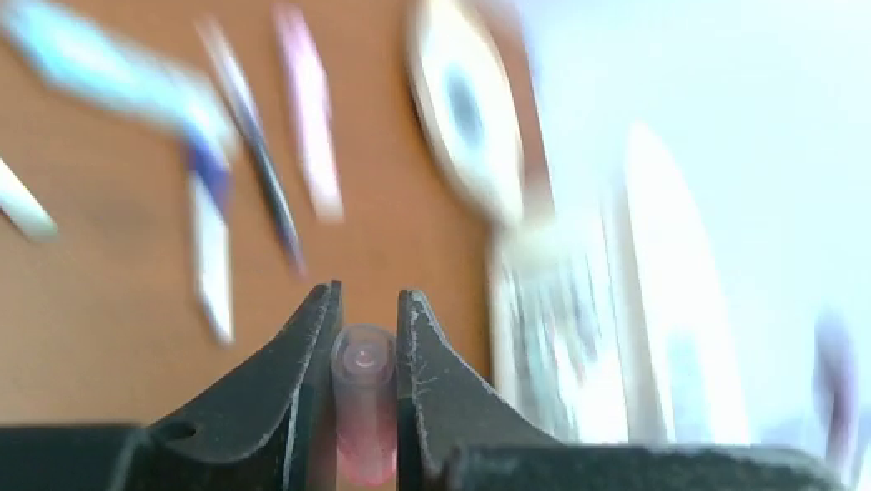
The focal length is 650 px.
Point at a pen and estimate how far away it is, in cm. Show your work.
Position in the image: (231, 80)
Opposite edges: (208, 20), (303, 265)
Size in pixels = √((303 - 208)² + (265 - 20)²) = 263 px
Real size ≈ 16.7 cm
Depth = focal length × real size / size in pixels = 650 × 16.7 / 263 = 41.3 cm
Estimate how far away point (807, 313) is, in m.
0.719
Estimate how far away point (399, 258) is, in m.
0.518
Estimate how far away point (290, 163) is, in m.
0.438
